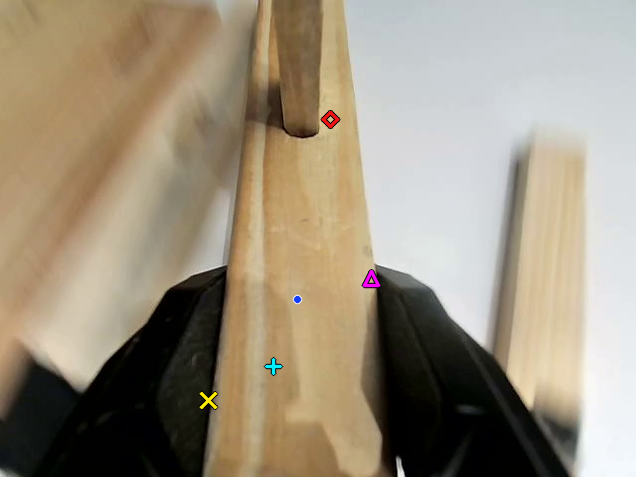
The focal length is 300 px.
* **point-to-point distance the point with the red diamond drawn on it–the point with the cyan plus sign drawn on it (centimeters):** 8.2
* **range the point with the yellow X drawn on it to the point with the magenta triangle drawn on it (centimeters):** 5.0
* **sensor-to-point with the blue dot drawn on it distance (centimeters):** 7.9
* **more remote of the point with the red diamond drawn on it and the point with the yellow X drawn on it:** point with the red diamond drawn on it
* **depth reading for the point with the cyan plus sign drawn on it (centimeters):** 7.2
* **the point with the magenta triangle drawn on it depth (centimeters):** 8.3
